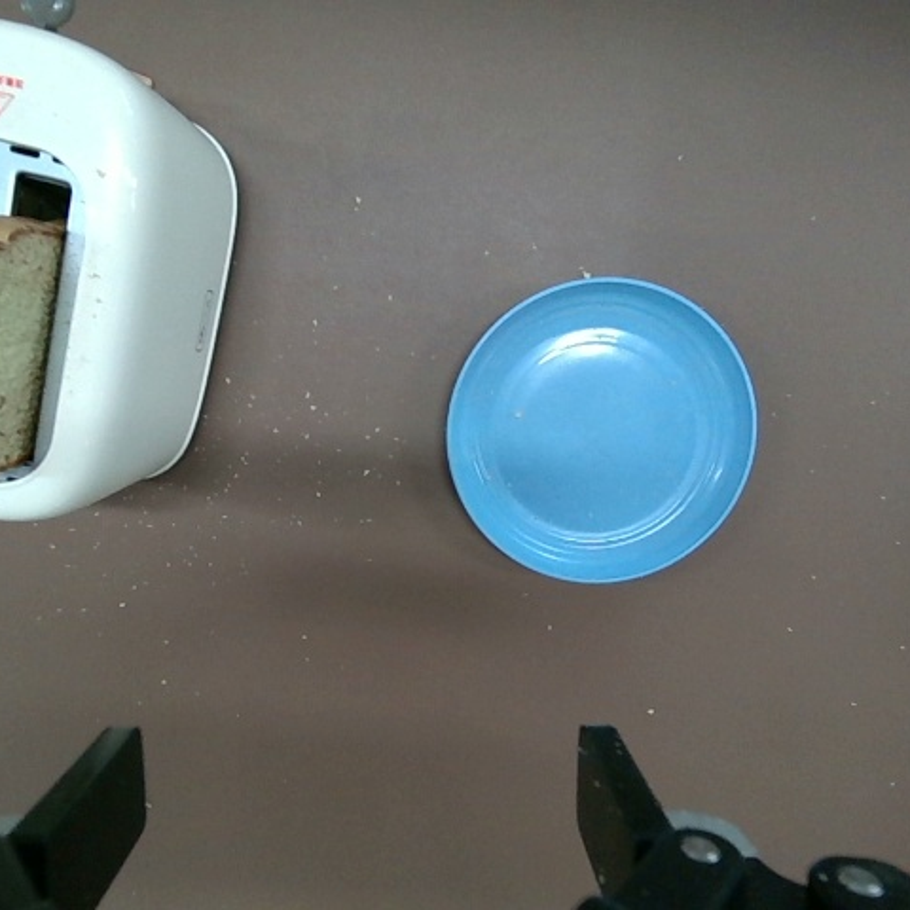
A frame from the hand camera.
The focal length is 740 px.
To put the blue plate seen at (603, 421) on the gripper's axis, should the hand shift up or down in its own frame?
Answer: It's up in the gripper's frame.
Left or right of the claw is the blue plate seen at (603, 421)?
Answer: I'm going with right.
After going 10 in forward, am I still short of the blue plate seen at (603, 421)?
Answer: Yes
